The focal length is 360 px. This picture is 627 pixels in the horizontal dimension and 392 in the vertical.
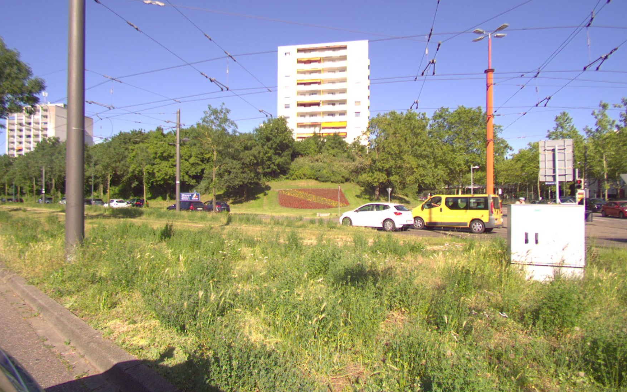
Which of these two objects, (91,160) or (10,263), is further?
(91,160)

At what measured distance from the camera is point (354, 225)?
64.3 feet

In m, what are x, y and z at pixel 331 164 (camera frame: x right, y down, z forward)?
(2.72, -4.86, 55.99)

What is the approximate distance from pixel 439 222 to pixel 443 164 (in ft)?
198

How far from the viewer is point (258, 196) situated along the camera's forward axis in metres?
49.1

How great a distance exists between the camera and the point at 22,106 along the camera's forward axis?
587 inches

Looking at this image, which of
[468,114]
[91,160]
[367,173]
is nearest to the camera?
[91,160]

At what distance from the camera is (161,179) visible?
2058 inches

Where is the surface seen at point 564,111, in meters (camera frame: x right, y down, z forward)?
(37.77, -12.33, 55.56)

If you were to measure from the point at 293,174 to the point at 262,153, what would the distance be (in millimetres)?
10377

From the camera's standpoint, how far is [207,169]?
55.2 m

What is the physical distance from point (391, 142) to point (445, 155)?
31.5 metres

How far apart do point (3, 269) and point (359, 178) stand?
40.8 m

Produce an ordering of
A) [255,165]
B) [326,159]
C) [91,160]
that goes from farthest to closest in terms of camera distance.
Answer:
[326,159]
[255,165]
[91,160]

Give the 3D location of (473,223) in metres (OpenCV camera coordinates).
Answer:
(8.06, 1.33, 18.49)

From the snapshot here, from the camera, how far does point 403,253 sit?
847cm

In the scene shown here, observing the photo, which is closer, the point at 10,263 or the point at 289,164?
the point at 10,263

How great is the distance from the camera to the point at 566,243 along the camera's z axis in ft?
21.5

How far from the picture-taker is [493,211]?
17.9 m

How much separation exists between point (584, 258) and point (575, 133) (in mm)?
59329

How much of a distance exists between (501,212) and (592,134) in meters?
40.4

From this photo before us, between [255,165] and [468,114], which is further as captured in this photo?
[468,114]

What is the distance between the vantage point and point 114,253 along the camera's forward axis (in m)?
7.18
